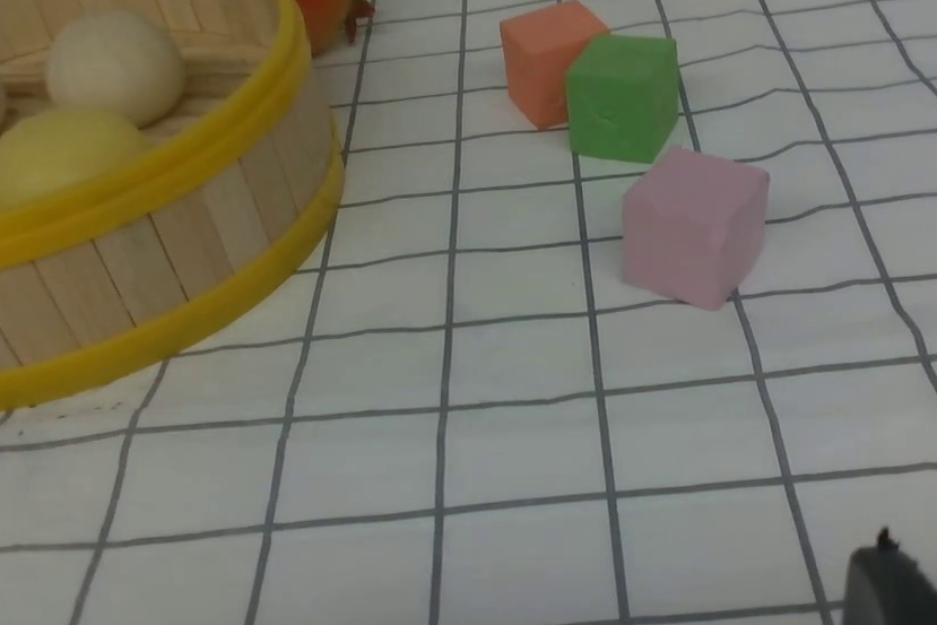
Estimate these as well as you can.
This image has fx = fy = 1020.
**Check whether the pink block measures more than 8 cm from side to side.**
no

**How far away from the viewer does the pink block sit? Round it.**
about 32 cm

